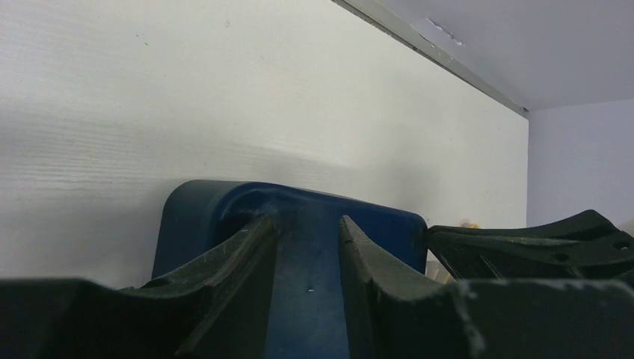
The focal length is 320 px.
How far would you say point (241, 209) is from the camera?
14.2 centimetres

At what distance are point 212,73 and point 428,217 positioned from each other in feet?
1.022

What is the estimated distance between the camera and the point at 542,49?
452mm

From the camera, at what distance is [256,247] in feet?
0.352

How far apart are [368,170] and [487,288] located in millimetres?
286

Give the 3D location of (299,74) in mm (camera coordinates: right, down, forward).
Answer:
(-12, -85, 252)

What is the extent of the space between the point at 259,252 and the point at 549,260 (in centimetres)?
19.0

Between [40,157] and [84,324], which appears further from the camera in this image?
[40,157]

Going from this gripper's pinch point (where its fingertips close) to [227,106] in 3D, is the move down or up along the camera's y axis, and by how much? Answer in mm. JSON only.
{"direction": "up", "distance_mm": 67}

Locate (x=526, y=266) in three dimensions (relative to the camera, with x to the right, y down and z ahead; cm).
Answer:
(13.8, 5.4, 20.9)

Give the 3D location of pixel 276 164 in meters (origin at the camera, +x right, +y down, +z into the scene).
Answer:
(-0.029, -0.014, 0.238)

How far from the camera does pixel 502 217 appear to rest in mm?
621

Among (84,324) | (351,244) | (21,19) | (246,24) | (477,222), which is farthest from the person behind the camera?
(477,222)

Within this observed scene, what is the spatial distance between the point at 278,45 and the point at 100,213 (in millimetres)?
160

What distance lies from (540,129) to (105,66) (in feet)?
2.961

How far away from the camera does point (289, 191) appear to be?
16.1 centimetres

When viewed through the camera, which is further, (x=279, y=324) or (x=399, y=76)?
(x=399, y=76)

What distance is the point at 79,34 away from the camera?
0.153 m

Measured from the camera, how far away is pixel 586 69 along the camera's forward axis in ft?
1.687

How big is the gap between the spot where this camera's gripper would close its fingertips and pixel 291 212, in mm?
14

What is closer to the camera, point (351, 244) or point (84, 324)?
point (84, 324)

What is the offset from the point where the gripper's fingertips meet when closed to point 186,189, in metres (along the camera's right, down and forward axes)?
(-0.064, -0.014, 0.025)

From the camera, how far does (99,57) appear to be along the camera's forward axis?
0.521ft

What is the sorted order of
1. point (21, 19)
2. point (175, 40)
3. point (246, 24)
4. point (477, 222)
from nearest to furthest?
1. point (21, 19)
2. point (175, 40)
3. point (246, 24)
4. point (477, 222)

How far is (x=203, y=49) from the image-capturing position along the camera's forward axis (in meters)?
0.197

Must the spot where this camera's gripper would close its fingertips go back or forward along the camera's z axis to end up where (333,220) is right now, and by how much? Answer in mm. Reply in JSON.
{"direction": "forward", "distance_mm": 31}

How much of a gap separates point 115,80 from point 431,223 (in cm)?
36.7
